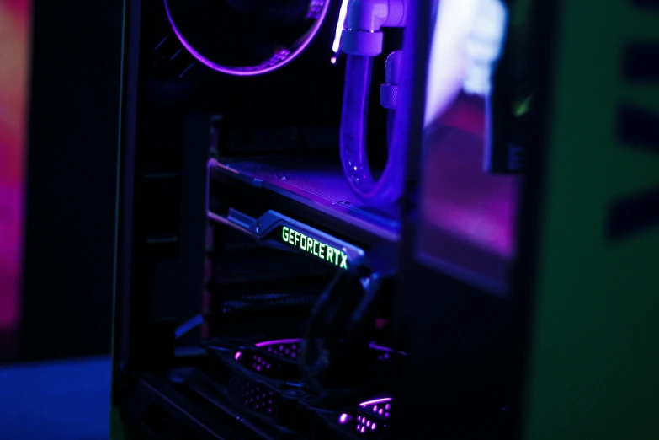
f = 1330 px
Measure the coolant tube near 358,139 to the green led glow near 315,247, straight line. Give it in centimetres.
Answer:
7 cm
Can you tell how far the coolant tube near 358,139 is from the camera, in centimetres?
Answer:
84 cm
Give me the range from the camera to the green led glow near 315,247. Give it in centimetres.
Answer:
82 cm
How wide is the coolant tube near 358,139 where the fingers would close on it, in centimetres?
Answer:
3 cm
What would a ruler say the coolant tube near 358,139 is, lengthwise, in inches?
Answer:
4 in
